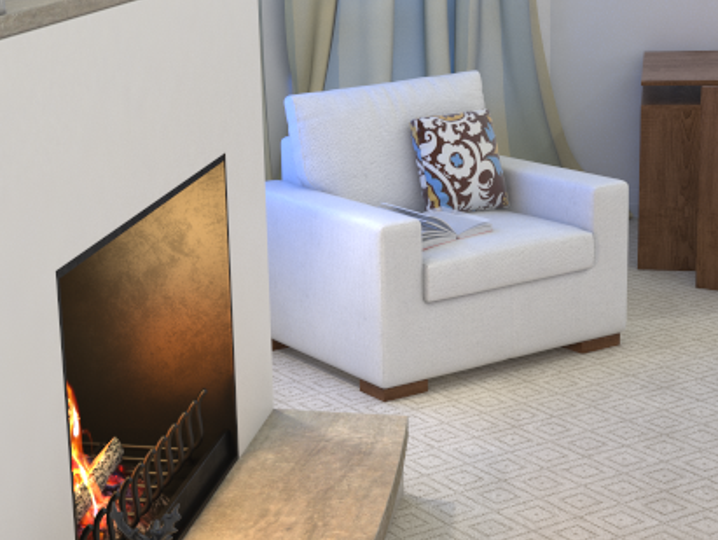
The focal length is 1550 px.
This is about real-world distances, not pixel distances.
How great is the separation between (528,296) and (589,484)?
79 cm

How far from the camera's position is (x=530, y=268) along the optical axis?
399 centimetres

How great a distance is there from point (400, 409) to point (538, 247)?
1.87ft

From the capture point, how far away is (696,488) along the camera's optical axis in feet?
10.9

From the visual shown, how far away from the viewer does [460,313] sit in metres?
3.91

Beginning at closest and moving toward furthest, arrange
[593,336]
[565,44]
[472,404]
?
1. [472,404]
2. [593,336]
3. [565,44]

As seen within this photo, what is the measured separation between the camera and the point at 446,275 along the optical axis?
3842 mm

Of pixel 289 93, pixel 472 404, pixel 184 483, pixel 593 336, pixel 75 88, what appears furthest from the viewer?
pixel 289 93

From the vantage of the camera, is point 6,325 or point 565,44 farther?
point 565,44

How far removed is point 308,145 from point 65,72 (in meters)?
2.07

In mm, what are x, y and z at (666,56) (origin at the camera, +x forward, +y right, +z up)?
(5416, 1038, 727)

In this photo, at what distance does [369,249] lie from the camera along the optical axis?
12.4 feet

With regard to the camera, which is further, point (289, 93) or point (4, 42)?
point (289, 93)

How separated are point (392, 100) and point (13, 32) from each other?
242cm

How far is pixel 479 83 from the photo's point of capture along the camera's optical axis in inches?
175

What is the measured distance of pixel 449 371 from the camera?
393 cm

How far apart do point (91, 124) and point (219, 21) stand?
698mm

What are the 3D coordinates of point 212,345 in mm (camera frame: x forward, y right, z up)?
(2979, -284, -145)

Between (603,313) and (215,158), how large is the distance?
1672 mm

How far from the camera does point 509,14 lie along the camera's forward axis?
17.6 ft

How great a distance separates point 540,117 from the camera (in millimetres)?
5525

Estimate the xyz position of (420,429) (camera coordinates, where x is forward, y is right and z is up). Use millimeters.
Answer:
(3669, 140, -372)
